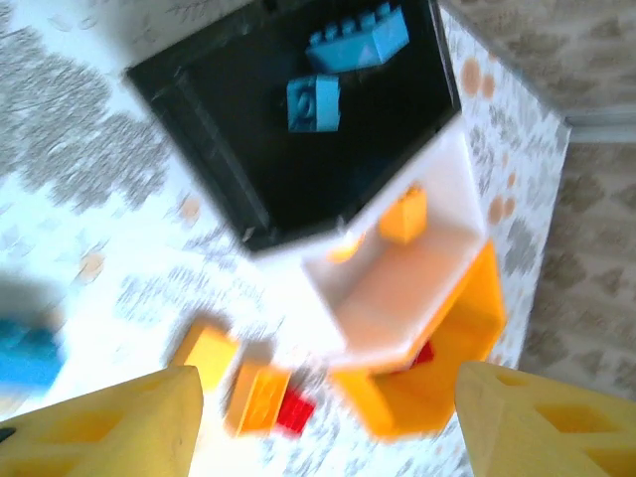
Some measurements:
The spot at (x=176, y=402) or the black bin at (x=249, y=130): which one is nearer the camera?
the spot at (x=176, y=402)
Tell me the distance from the viewpoint to the spot at (x=577, y=112).
0.644 meters
How far off is the white bin at (x=397, y=288) from the spot at (x=578, y=306)?
0.524 meters
Depth difference? the white bin at (x=397, y=288) vs. the spot at (x=235, y=135).
0.064 meters
From this vantage point, how far off is the spot at (x=397, y=118)?
0.275 meters
Determine whether the spot at (x=336, y=137) or the spot at (x=412, y=449) is closer to the camera.
the spot at (x=336, y=137)
the depth at the spot at (x=578, y=306)?
0.661 meters
